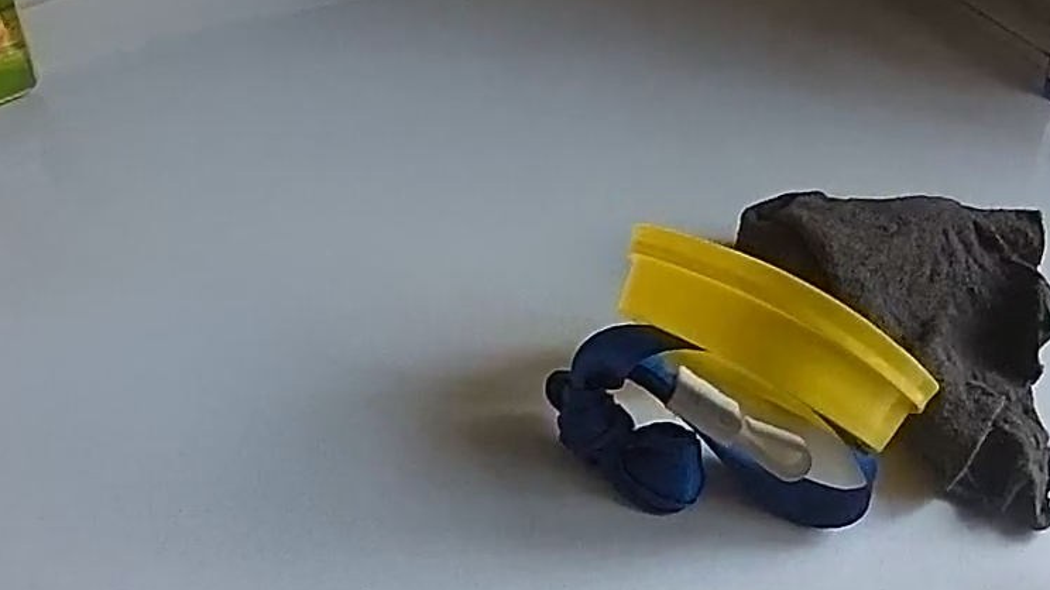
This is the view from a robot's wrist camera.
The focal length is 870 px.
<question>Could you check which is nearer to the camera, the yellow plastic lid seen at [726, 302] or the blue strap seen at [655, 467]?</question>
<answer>the yellow plastic lid</answer>
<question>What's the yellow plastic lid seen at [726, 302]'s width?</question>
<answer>2.0 cm</answer>
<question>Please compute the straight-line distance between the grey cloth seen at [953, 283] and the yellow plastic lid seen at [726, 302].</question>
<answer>10.7 cm</answer>
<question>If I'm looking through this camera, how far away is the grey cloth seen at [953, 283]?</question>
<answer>22.7 cm</answer>
